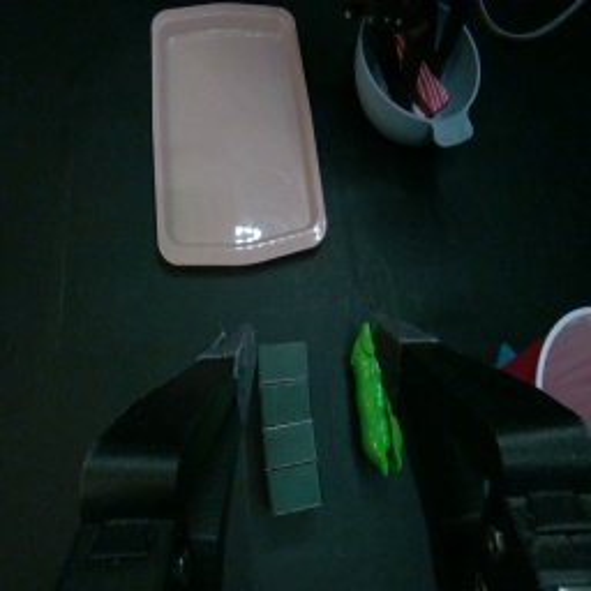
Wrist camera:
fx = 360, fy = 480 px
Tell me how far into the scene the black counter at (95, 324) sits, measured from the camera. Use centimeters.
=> 26.1 centimeters
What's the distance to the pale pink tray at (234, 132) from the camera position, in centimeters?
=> 32.2 centimeters
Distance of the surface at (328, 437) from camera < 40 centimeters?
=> yes
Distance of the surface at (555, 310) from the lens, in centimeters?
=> 32.0 centimeters
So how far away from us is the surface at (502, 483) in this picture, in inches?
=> 2.8 inches
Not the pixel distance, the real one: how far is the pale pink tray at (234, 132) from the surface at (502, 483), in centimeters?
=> 30.1 centimeters
